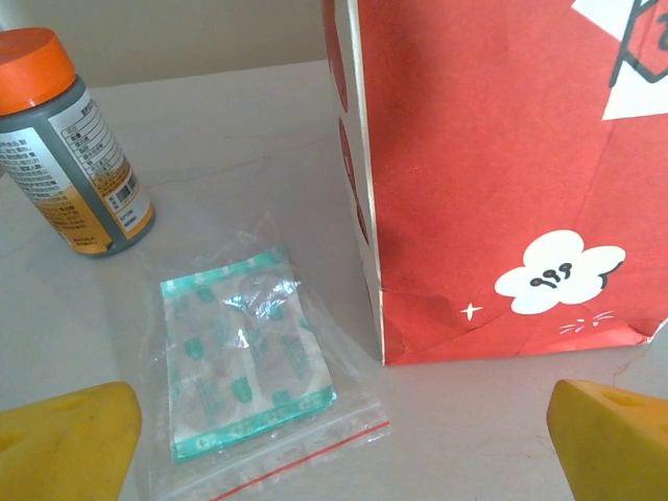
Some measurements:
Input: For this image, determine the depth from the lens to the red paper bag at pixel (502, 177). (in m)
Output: 0.099m.
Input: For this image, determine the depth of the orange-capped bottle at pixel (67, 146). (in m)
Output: 0.191m.
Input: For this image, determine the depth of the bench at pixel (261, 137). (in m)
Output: 0.311m.
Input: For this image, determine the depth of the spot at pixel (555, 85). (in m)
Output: 0.084m.
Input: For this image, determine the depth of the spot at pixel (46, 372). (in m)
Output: 0.189m.
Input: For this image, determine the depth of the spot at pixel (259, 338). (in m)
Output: 0.184m.
